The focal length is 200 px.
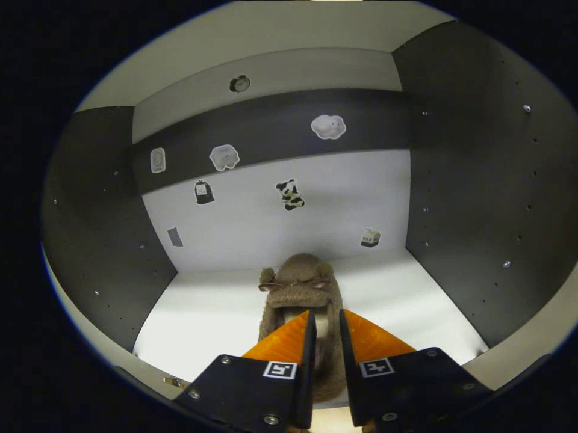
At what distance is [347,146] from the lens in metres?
0.27

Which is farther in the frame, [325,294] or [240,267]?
[240,267]

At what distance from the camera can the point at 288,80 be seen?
0.23 m

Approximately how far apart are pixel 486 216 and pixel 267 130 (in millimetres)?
314

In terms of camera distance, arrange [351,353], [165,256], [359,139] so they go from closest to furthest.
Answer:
[351,353] → [359,139] → [165,256]

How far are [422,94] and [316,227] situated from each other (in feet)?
0.99

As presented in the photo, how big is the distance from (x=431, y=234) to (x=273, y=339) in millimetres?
271

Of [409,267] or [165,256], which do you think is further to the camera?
[165,256]

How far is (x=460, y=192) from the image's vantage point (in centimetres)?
15.4

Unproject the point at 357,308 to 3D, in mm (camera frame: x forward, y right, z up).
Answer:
(226, 91, -147)

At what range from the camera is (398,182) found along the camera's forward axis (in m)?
0.28

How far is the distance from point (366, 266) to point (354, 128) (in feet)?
0.87

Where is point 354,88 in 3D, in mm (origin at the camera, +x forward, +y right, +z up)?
(226, 91, 231)

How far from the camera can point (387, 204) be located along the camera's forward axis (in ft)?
0.99

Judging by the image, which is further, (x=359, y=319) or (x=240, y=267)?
(x=240, y=267)

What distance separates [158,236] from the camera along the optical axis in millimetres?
358

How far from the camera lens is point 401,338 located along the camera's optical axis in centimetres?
15.6

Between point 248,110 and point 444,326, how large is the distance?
44.5 cm

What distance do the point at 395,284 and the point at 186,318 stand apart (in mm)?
356

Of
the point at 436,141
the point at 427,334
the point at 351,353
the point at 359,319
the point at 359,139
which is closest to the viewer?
the point at 351,353

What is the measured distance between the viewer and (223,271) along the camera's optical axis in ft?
1.25

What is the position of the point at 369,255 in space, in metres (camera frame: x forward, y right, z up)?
(0.337, 0.153, -0.085)

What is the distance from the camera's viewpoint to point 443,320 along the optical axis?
0.15 m
